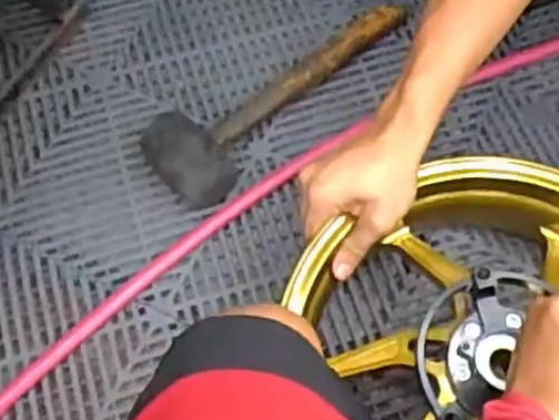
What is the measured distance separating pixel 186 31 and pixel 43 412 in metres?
0.422

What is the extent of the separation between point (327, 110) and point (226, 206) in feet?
0.520

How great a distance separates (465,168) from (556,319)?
221 mm

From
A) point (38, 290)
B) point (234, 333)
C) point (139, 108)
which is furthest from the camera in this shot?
point (139, 108)

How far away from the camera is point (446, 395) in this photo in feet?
1.968

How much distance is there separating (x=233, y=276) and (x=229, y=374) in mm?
282

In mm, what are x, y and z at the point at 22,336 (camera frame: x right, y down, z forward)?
(-235, 115, 719)

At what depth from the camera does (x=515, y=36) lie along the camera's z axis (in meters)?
0.854

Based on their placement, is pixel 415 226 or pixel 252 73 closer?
pixel 415 226

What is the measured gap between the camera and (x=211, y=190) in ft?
2.437

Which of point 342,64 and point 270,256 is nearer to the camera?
point 270,256

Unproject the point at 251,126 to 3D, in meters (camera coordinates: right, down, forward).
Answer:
(-0.030, -0.087, 0.800)

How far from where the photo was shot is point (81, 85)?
0.821m

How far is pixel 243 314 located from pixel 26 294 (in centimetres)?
31.4

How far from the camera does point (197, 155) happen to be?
0.711m

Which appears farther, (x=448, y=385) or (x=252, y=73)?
(x=252, y=73)

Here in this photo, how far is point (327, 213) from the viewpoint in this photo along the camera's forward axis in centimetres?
62.3

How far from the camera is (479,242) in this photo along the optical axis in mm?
750

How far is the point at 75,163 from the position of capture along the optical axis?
79.7cm

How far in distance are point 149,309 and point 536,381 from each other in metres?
0.383

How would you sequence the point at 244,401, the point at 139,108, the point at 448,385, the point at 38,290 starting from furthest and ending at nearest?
the point at 139,108
the point at 38,290
the point at 448,385
the point at 244,401

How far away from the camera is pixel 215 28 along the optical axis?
853mm

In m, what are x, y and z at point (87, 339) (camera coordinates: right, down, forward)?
(-0.175, 0.118, 0.714)
